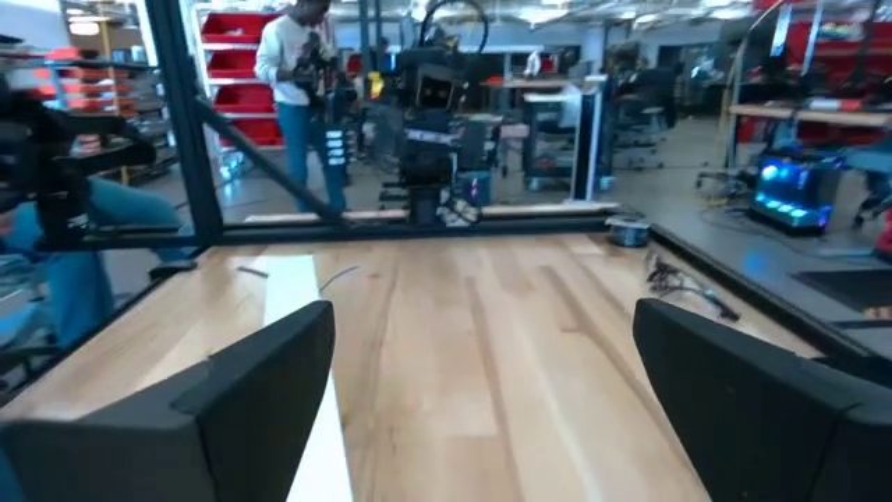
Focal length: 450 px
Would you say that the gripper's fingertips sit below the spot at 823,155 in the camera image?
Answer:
yes
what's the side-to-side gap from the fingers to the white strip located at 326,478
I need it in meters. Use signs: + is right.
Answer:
-0.073
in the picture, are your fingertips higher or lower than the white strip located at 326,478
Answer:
higher
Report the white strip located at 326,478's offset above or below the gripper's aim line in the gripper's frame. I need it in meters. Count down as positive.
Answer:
0.136
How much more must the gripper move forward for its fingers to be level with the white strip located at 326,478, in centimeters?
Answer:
8.0
